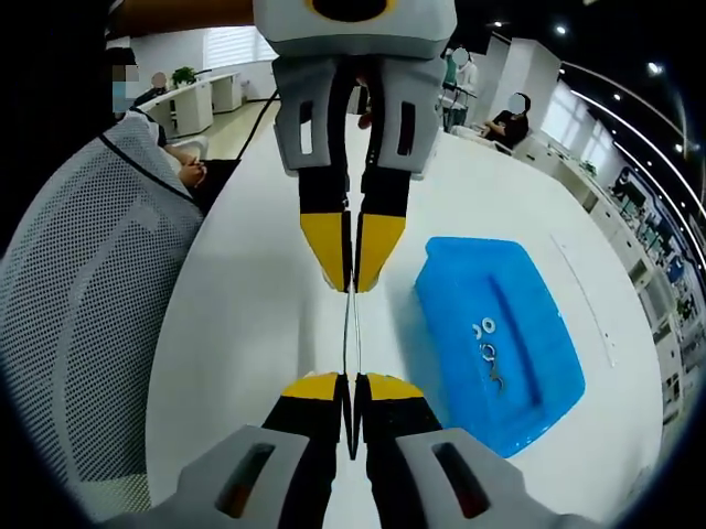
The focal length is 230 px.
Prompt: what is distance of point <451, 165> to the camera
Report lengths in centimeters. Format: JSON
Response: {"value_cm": 42.4}

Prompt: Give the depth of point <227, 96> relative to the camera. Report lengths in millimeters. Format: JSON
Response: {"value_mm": 2600}

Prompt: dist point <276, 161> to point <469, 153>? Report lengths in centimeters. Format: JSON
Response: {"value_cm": 49.2}

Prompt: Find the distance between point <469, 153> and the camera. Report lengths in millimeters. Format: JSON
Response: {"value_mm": 517}

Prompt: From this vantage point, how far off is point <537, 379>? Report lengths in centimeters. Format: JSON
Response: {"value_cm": 15.4}

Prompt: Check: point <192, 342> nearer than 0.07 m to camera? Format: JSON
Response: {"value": false}

